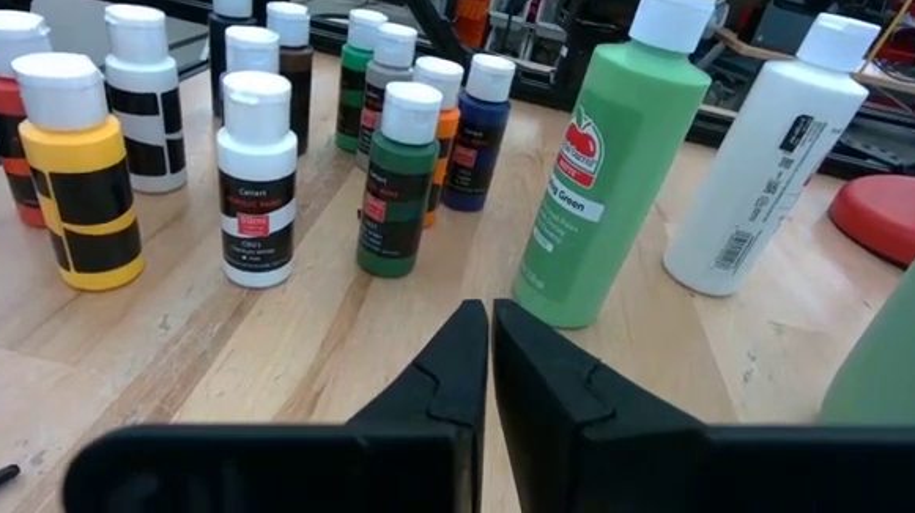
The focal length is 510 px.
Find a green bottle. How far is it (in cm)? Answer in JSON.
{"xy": [605, 169], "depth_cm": 21.8}
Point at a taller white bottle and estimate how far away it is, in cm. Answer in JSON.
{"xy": [772, 159], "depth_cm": 27.0}
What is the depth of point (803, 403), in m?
0.255
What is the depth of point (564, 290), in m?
0.254
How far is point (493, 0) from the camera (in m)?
2.068
